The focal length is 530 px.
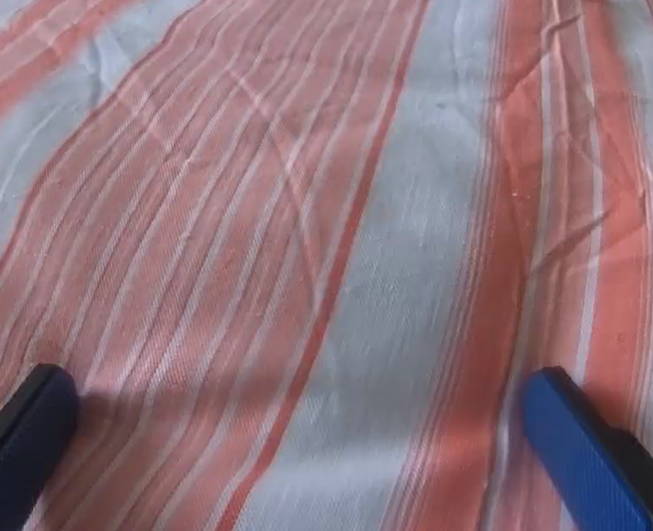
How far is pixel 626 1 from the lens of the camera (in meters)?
0.191

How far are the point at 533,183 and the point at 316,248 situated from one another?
59 mm

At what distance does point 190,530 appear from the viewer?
0.271 ft

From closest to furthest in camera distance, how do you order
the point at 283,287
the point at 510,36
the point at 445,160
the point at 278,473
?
the point at 278,473 < the point at 283,287 < the point at 445,160 < the point at 510,36

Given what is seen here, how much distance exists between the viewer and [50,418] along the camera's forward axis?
8.4 centimetres

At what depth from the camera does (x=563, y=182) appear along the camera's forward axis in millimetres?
127

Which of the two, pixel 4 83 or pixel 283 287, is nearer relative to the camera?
pixel 283 287

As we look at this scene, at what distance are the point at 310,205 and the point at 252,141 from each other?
0.088 ft

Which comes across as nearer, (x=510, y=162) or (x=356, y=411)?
(x=356, y=411)

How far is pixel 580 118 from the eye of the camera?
142mm

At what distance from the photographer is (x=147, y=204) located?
0.122 meters

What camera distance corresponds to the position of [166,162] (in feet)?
0.426

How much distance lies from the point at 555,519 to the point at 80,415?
93mm

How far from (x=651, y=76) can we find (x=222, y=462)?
187 mm

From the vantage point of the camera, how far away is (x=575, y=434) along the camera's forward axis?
7.9 cm

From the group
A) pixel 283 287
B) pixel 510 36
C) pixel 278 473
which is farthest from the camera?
pixel 510 36

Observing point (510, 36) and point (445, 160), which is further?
point (510, 36)

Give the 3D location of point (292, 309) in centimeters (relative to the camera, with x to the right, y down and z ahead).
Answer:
(-0.7, 0.9, 10.8)

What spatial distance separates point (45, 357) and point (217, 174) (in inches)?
2.40

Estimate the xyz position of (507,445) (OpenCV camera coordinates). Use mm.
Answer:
(34, 34, 92)

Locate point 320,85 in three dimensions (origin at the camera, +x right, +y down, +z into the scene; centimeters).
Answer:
(-0.1, -5.2, 14.7)

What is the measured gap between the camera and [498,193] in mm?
125
